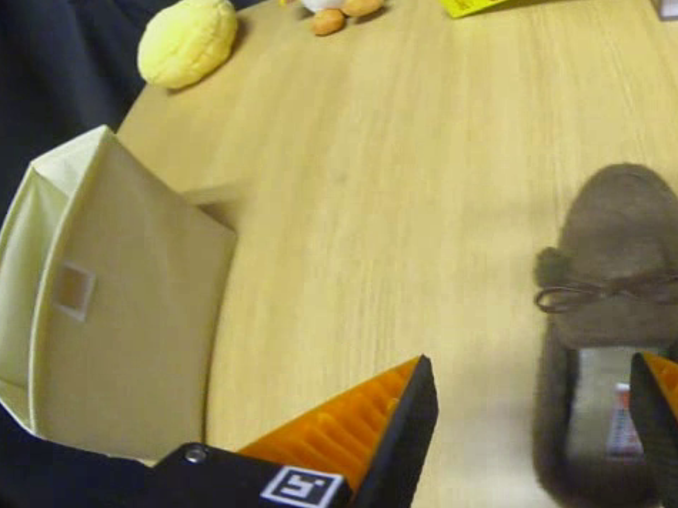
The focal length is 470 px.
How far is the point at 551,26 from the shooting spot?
36.4cm

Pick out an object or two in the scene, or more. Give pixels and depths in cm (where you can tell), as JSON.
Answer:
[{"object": "brown shoe", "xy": [621, 271], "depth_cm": 18.5}, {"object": "table", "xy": [453, 143], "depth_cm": 36.3}, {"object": "storage box", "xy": [110, 314]}]

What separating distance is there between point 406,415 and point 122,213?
284 millimetres

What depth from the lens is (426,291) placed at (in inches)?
12.72

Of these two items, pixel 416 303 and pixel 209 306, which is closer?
pixel 416 303

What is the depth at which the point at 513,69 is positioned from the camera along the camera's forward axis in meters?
0.365

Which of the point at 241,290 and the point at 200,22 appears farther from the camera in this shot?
the point at 200,22

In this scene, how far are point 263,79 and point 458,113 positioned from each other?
298 millimetres

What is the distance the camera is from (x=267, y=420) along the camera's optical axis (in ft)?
1.140

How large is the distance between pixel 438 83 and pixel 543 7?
0.152 meters

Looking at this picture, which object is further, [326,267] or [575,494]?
[326,267]

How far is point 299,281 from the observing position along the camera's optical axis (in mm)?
386

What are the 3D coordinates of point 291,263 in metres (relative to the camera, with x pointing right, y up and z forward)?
(-0.040, -0.010, 0.398)

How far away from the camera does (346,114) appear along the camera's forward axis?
44.5cm

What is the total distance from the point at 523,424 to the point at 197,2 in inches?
27.75

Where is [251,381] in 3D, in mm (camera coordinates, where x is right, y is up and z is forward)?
(-78, -118, 370)

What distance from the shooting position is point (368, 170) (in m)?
0.397

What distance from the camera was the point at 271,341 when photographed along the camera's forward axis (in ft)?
1.231
